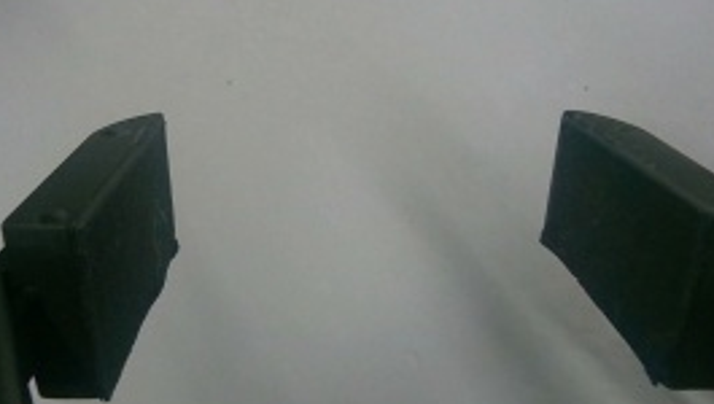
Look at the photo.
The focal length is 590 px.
range to the spot at (386, 101): 7 inches.
camera range to the spot at (198, 63): 8 inches.
more remote of the spot at (63, 130) and the spot at (594, 9): The spot at (63, 130).
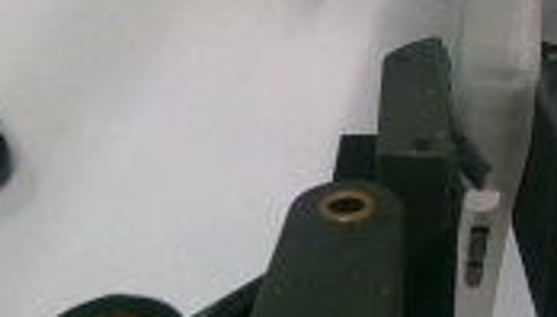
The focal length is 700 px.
range to the spot at (459, 132): 3 inches.
camera range to the spot at (4, 254): 9 inches.
more remote of the spot at (363, 24) and the spot at (235, 212): The spot at (363, 24).
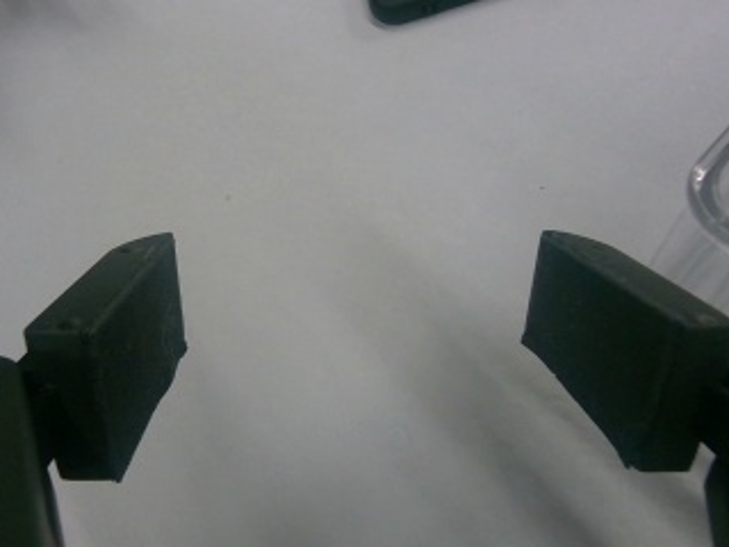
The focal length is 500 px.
range to the spot at (228, 242): 7 inches.
camera range to the spot at (67, 224): 8 inches.
more remote of the spot at (534, 484) and the spot at (604, 194): The spot at (604, 194).
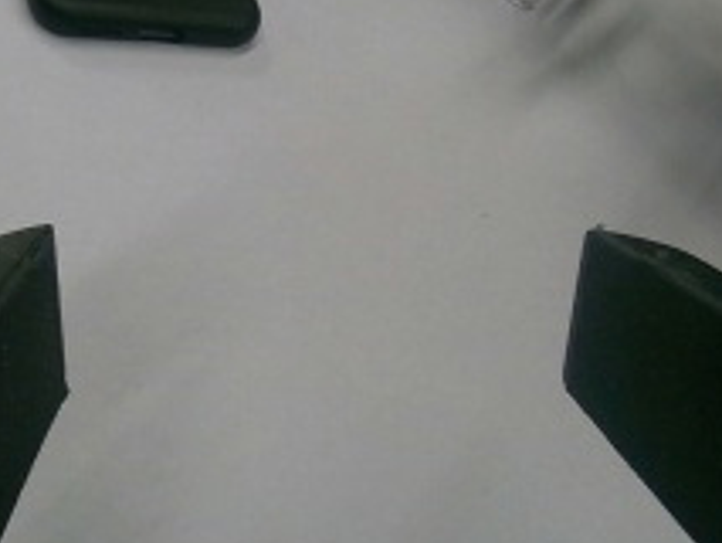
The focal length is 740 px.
range to the spot at (272, 86): 10 inches.
camera range to the spot at (469, 327): 9 inches.
more remote of the spot at (645, 436) and the spot at (69, 239): The spot at (69, 239).
